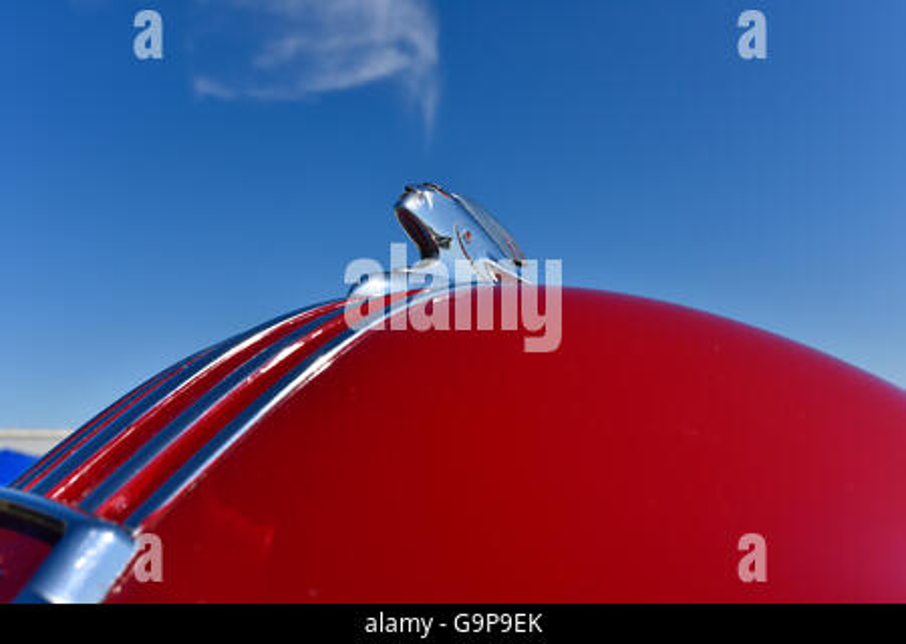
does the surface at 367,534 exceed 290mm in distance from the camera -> Yes
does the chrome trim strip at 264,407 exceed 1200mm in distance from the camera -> No
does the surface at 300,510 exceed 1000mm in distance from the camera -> No
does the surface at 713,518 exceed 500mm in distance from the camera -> Yes
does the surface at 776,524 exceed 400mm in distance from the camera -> Yes
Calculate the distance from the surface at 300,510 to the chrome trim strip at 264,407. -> 12.3cm
